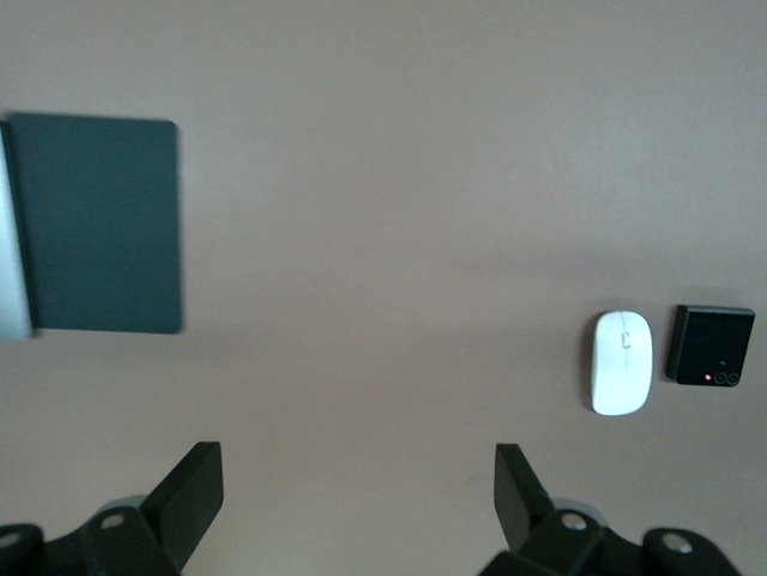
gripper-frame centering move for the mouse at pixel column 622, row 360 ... 24.7 centimetres right / 3.2 centimetres down.
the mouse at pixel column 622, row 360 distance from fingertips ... 39.0 centimetres.
